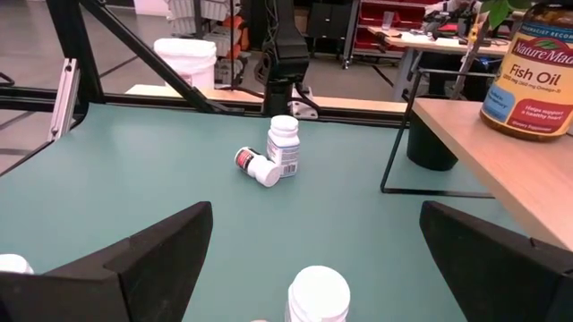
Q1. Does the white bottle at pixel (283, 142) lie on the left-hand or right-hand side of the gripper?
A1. left

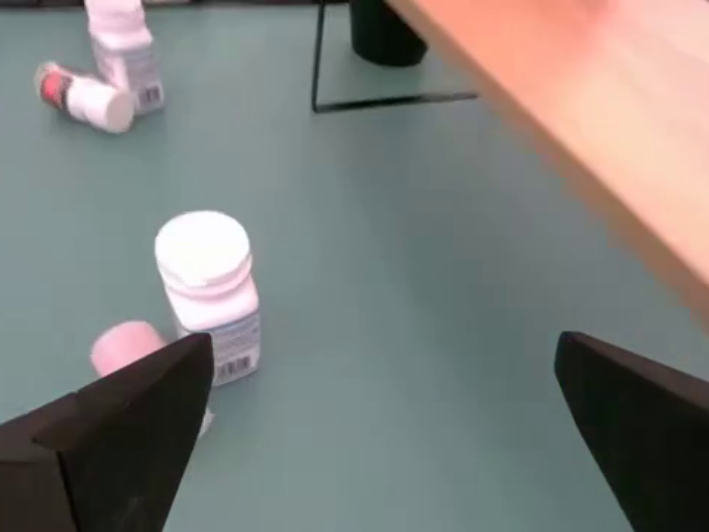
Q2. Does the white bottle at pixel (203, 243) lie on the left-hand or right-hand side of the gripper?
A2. left

